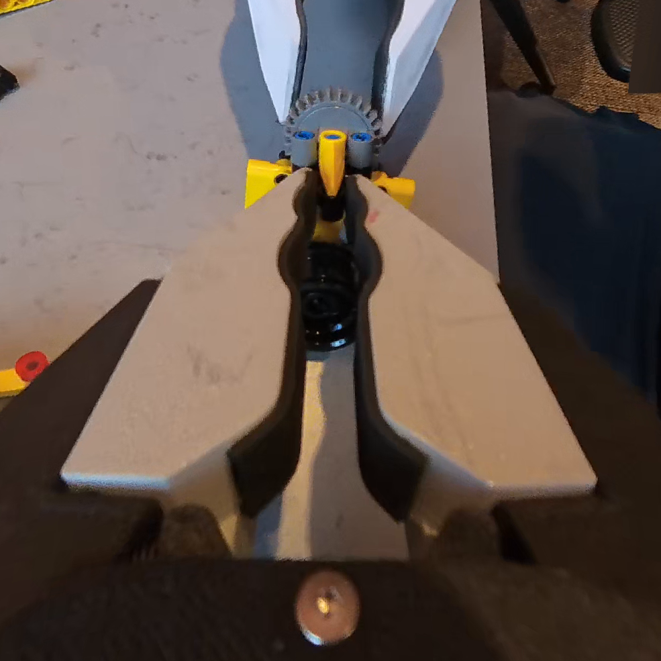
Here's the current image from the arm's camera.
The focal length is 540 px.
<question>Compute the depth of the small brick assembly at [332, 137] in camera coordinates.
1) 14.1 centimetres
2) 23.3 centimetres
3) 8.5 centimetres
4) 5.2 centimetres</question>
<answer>1)</answer>
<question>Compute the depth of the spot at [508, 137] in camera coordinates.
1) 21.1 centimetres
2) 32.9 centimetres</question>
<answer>2)</answer>
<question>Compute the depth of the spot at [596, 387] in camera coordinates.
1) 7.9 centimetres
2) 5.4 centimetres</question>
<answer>1)</answer>
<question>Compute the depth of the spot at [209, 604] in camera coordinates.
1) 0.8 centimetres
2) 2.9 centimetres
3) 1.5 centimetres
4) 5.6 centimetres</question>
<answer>4)</answer>
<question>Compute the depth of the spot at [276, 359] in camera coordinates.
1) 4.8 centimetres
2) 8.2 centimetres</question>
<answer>2)</answer>
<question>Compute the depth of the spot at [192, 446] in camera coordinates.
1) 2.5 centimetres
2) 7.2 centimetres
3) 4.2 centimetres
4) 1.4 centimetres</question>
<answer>2)</answer>
